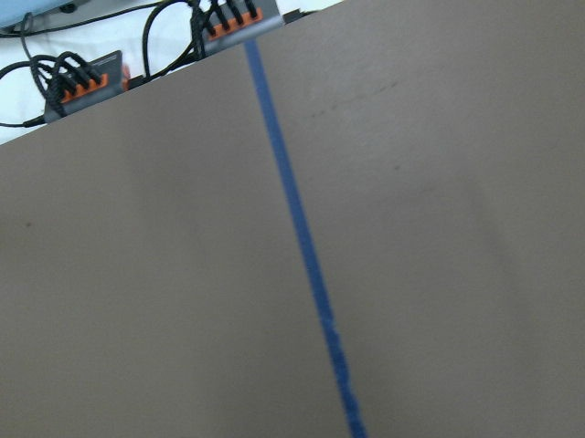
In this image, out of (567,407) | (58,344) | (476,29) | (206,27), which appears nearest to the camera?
(567,407)

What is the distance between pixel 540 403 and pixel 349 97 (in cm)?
23.8

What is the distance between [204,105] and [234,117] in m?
0.028

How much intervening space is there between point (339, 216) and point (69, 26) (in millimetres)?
389

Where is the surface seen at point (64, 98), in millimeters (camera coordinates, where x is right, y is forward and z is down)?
(-219, 403, -114)

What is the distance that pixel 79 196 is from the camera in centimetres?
34.4

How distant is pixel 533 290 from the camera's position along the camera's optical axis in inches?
10.61

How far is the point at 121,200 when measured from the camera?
336 millimetres

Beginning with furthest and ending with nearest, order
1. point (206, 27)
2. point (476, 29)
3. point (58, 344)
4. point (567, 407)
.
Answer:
point (206, 27) > point (58, 344) > point (476, 29) > point (567, 407)

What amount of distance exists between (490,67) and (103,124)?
301mm

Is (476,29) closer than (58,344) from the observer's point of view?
Yes

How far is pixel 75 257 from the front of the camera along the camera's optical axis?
33.6 cm

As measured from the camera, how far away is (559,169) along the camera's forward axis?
0.910 feet

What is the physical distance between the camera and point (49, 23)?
473 millimetres

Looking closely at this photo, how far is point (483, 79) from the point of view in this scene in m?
0.296

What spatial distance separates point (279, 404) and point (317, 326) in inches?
2.33

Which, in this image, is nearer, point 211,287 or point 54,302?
point 211,287

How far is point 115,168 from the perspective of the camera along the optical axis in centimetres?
34.2

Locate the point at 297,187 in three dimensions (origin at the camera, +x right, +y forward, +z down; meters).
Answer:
(0.003, 0.310, -0.022)

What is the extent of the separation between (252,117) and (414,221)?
0.144m

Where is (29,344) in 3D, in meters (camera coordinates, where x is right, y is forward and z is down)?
(-0.208, 0.331, 0.100)

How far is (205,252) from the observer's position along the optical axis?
31.6cm
